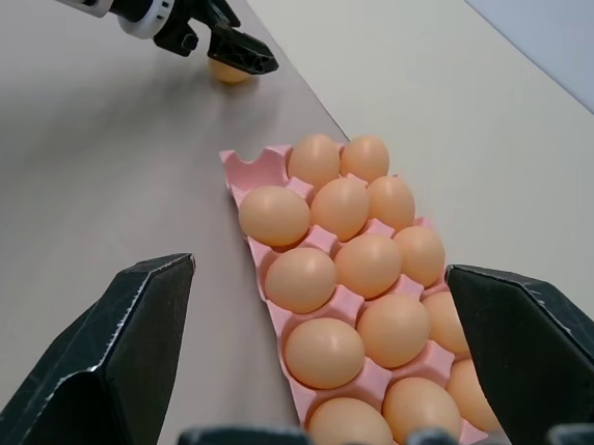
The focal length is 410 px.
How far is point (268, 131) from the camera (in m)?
0.372
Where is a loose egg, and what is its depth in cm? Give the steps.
Position in the image: (232, 72)
Edges: (210, 67), (243, 81)
Size in the image = √((243 − 210)² + (81 − 67)²) = 36 px
Real size ≈ 3.2 cm
Distance = focal length × real size / size in the image = 410 × 3.2 / 36 = 36.4 cm
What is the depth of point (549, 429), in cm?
6.7
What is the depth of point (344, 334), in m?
0.206
